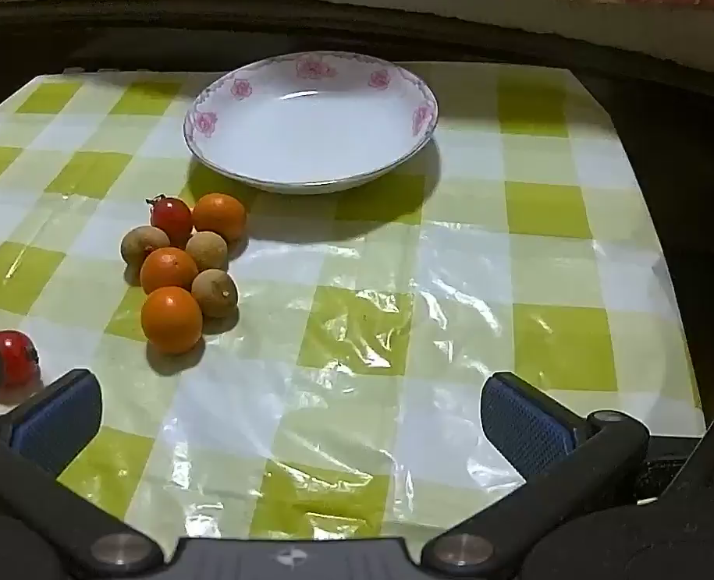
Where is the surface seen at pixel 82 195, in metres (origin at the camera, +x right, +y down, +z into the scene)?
(-0.193, -0.065, 0.375)

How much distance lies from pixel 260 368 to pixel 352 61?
27.3 cm

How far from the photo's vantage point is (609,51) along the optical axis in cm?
40.9

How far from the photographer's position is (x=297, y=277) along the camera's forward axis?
32.5cm

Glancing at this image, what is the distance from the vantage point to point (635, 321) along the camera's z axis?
0.973 ft

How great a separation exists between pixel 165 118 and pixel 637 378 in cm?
39.2

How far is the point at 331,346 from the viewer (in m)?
0.293

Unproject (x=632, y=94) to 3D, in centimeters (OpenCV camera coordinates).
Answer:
(23.1, -15.4, 42.3)

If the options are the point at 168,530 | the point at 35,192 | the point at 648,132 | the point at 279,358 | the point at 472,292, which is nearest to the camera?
the point at 168,530

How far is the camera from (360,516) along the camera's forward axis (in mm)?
230

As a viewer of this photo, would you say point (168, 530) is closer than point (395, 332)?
Yes

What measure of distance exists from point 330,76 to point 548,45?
0.593 feet

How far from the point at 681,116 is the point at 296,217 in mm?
334

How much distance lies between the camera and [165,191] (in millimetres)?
379

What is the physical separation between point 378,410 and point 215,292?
4.02 inches

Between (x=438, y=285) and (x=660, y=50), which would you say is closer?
(x=438, y=285)

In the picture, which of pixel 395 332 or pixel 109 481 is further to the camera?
pixel 395 332

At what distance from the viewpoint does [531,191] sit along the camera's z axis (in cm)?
37.3

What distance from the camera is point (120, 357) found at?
0.935 ft

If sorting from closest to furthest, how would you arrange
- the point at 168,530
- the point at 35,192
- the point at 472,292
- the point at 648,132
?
1. the point at 168,530
2. the point at 472,292
3. the point at 35,192
4. the point at 648,132

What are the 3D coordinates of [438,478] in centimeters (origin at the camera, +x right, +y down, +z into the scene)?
(3.6, 8.1, 24.2)

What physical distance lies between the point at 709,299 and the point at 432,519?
494mm

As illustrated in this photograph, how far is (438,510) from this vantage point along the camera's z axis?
0.230 metres
